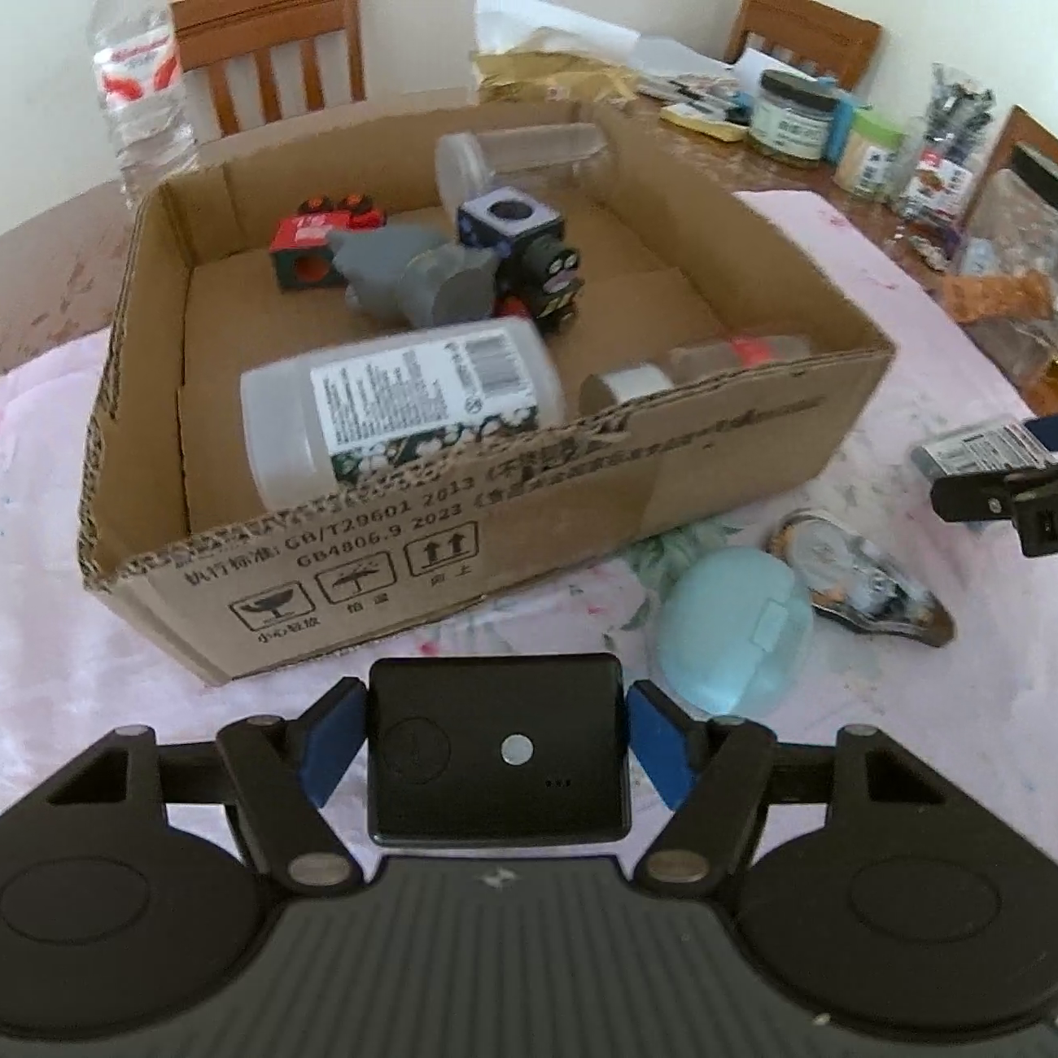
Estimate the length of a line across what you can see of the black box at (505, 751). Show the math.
Physical size ≈ 6.2 cm
Opposite edges: (368, 756), (626, 748)
Size in pixels = √((626 - 368)² + (756 - 748)²) = 258 px
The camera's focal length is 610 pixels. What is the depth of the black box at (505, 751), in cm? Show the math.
Distance = focal length · physical size / size in pixels = 610 · 6.2 / 258 = 14.7 cm
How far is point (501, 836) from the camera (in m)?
0.13
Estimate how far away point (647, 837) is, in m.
0.16
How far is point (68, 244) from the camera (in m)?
0.35
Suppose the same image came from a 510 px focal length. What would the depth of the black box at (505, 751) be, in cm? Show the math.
Distance = focal length · physical size / size in pixels = 510 · 6.2 / 258 = 12.3 cm
